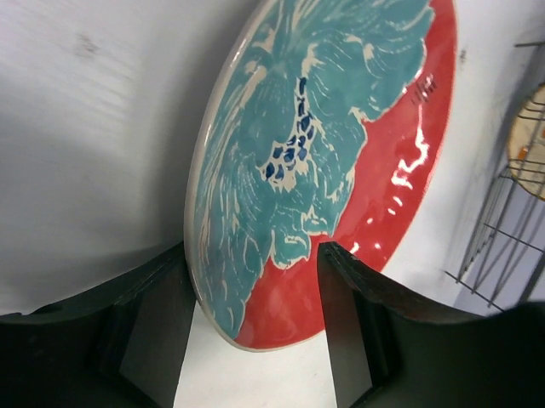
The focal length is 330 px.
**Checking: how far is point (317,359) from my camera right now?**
about 30.3 cm

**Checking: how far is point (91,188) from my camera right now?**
about 10.6 cm

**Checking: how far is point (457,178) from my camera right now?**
about 39.3 cm

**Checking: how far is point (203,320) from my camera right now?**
about 17.0 cm

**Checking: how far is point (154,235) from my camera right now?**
about 13.0 cm

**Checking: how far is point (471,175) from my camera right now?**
about 43.2 cm

